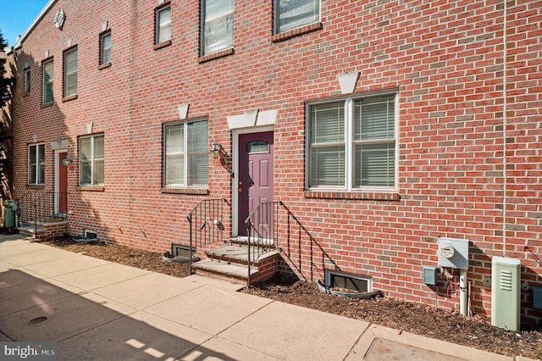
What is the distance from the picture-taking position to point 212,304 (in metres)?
4.41

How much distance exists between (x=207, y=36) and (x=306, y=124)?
332cm

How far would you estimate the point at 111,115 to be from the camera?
8625mm

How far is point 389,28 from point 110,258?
7.17 m

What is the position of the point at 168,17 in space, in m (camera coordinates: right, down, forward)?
(-2.47, -3.92, 7.55)

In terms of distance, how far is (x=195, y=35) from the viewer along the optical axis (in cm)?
687

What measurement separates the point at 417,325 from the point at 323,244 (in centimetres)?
179

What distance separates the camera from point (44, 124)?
1088cm

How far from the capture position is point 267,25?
19.0ft

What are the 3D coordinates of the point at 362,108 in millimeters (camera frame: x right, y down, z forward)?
(1445, -1125, 4938)

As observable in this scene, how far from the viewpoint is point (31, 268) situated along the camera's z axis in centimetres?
633

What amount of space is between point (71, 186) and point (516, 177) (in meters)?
11.0

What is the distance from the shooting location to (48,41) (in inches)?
423

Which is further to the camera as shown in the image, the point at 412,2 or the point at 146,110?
the point at 146,110

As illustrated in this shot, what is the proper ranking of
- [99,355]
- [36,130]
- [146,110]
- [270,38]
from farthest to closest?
[36,130], [146,110], [270,38], [99,355]

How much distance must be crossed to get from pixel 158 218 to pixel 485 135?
6.62 meters

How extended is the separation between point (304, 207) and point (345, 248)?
3.17 ft

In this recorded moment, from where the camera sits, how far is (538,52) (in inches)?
145

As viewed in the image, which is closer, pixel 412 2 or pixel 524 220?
pixel 524 220

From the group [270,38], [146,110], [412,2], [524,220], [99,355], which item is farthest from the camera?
[146,110]

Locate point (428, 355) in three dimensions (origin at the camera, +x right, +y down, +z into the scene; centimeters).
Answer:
(156, 174, 312)

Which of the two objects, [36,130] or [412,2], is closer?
[412,2]

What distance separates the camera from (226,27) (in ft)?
21.5
